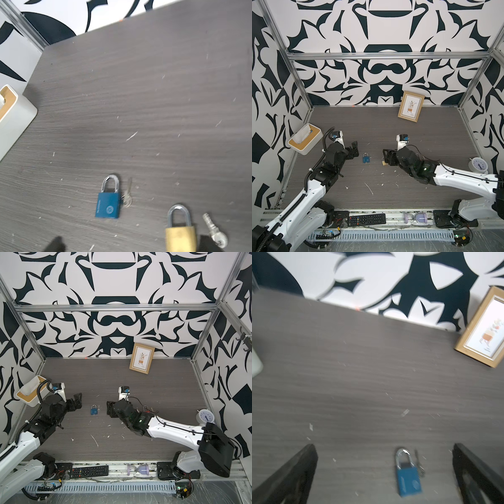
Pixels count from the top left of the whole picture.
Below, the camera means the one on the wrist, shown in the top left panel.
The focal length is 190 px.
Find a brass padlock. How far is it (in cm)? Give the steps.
Pixel: (180, 238)
Edge pixels: (165, 229), (195, 229)
Size in pixels = 195 - 165 = 30 px
Physical size: about 3.6 cm
Distance from the camera = focal length * physical size / size in pixels = 190 * 3.6 / 30 = 22.8 cm
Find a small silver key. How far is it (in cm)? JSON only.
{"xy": [128, 195], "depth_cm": 29.1}
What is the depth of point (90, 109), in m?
0.42
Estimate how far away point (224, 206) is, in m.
0.23
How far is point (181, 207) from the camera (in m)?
0.25
